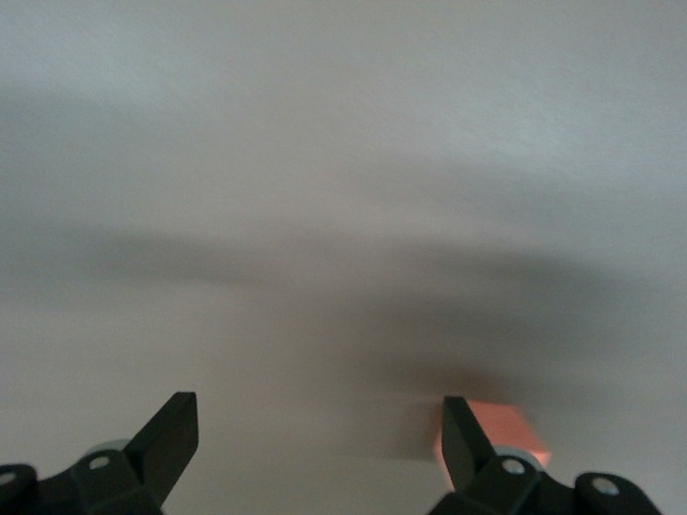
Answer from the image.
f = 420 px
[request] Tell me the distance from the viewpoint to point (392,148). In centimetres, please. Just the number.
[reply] 30.2
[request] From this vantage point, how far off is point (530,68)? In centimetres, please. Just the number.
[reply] 29.3
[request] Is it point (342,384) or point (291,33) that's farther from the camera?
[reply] point (342,384)
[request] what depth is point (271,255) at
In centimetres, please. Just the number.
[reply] 31.8
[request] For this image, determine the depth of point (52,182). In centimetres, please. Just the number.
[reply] 28.8
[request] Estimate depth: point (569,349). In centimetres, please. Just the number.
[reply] 36.9
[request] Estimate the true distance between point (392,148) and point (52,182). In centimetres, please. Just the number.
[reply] 24.1
